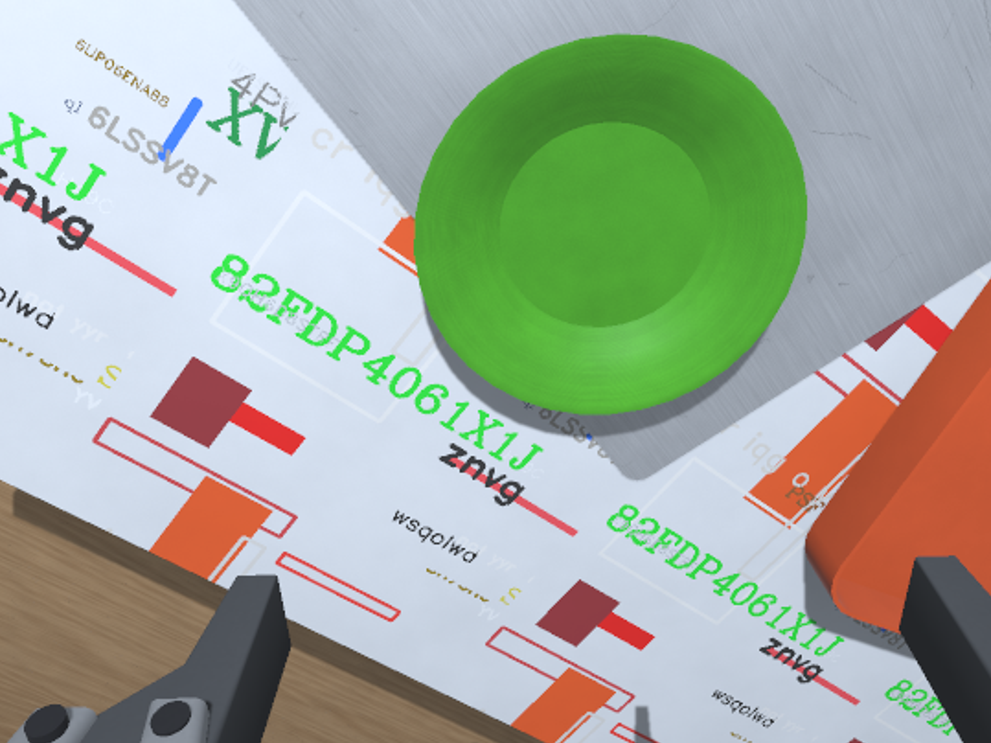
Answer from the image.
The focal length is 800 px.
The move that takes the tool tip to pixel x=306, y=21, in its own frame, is 9.3 centimeters left, 6.5 centimeters up and 23.6 centimeters forward.
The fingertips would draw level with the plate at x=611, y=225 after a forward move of 24.1 centimeters.
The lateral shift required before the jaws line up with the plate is 3.0 centimeters right.
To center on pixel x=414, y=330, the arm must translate left.
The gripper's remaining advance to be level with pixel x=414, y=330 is 23.8 centimeters.
